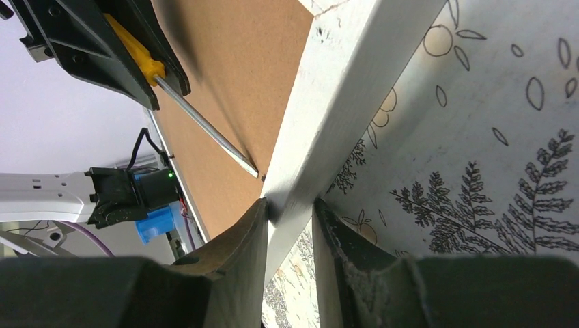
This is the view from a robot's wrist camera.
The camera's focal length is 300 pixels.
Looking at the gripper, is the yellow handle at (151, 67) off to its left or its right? Left.
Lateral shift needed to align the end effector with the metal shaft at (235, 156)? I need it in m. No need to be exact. 0.03 meters to the left.
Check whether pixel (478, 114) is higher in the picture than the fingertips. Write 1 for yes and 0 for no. 1.
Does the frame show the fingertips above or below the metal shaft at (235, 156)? Below.
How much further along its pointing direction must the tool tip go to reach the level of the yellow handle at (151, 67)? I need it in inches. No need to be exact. 3 inches.
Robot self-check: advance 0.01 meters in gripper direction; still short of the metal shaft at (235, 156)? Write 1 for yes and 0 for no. 1
